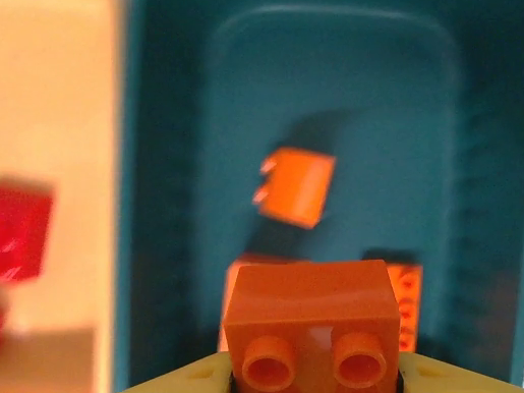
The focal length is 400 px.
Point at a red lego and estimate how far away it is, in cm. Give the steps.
Position in the image: (16, 206)
Opposite edges: (18, 182), (18, 281)
Size in the image = 281 - 182 = 99 px
Real size ≈ 5.4 cm
Distance from the camera = focal length × real size / size in the image = 400 × 5.4 / 99 = 21.8 cm
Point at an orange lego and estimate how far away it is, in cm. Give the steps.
Position in the image: (292, 194)
Opposite edges: (283, 221), (302, 150)
Size in the image = √((302 - 283)² + (221 - 150)²) = 73 px
Real size ≈ 3.4 cm
Distance from the camera = focal length × real size / size in the image = 400 × 3.4 / 73 = 18.6 cm
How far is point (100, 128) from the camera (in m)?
0.212
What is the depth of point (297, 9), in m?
0.204
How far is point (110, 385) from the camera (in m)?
0.157
